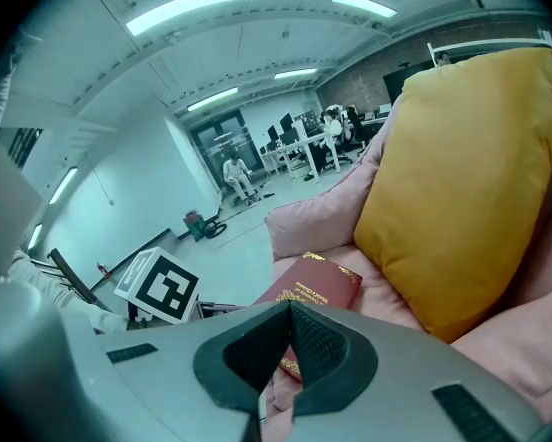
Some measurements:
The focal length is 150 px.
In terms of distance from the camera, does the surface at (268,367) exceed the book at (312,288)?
no
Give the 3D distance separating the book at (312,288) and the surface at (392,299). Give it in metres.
about 0.187 m
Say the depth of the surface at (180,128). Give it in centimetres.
about 306.8 cm
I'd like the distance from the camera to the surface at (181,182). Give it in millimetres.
about 2599 mm
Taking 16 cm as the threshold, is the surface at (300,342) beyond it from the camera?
no
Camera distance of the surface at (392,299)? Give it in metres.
about 0.252 m
